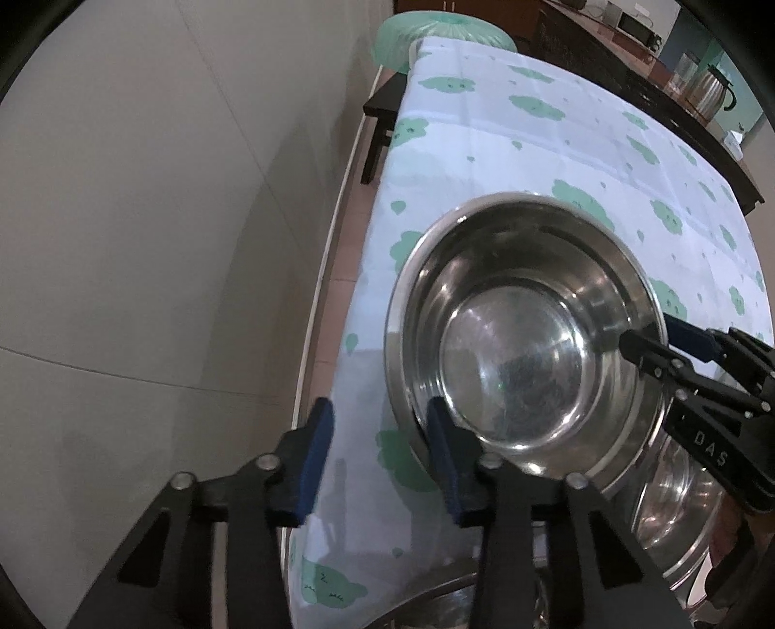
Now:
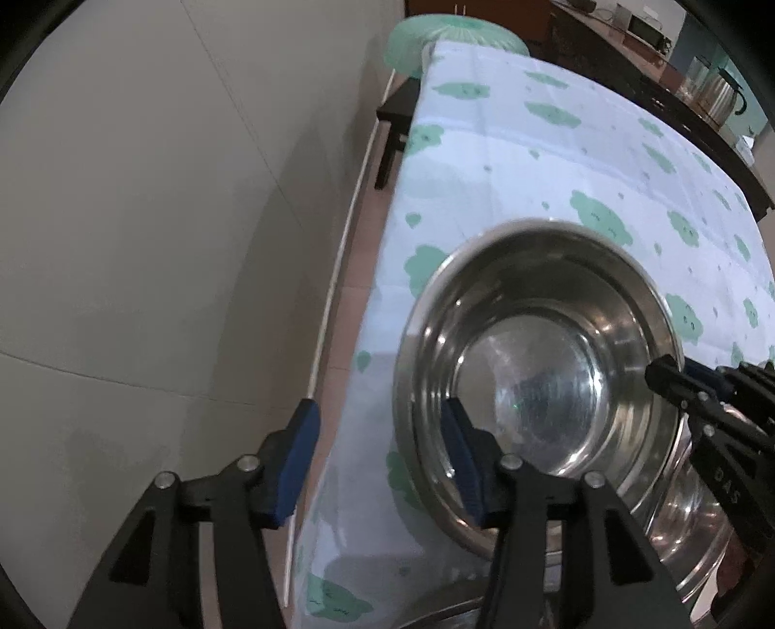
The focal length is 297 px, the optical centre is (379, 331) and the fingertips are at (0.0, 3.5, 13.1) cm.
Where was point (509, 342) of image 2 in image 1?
[492, 314]
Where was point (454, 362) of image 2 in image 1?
[438, 340]
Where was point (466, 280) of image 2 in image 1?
[445, 254]
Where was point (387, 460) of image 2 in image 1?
[377, 439]
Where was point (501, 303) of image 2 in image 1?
[481, 275]
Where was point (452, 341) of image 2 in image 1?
[436, 315]
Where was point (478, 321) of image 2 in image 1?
[460, 293]
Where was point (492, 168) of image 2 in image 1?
[475, 158]
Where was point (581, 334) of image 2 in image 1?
[560, 300]
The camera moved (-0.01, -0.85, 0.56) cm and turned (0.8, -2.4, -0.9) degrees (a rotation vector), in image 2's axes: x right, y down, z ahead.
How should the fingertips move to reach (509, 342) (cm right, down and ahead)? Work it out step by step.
Match in image 1: (492, 314)
Lens distortion: too large to triangulate
Depth: about 17.0 cm
Right of the camera: about 8.0 cm
Down from the camera: about 0.7 cm
Offset = (right, down, depth) - fingertips = (8.0, 0.7, 17.0) - (0.0, 3.5, 13.1) = (8.0, -2.8, 3.9) cm
Is that point where the fingertips would close? no
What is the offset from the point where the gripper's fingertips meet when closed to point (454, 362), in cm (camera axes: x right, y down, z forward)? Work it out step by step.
Match in image 1: (438, 340)
Lens distortion: small
Without the rotation = (438, 340) rotated by (-0.8, 2.4, 0.9) degrees = (451, 345)
Disparity in y = 345 - 362 = -17 px
Pixels from centre = 345 - 331 = 14 px
Depth = (focal length * move down - pixels from centre * move ahead) / disparity = (297 * (-0.85) - 14 * 0.56) / (-17) = (-252.45 - 7.84) / (-17) = -260.29 / (-17) = 15.3 cm
Right of the camera = (x - centre x) * depth / focal length = (454 - 379) * 15.3 / 297 = 3.9 cm
Down from the camera = (y - centre y) * depth / focal length = (362 - 331) * 15.3 / 297 = 1.6 cm
Offset = (right, down, depth) - fingertips = (3.9, 1.6, 15.3) - (0.0, 3.5, 13.1) = (3.9, -1.9, 2.2) cm
Is that point where the fingertips would close? no
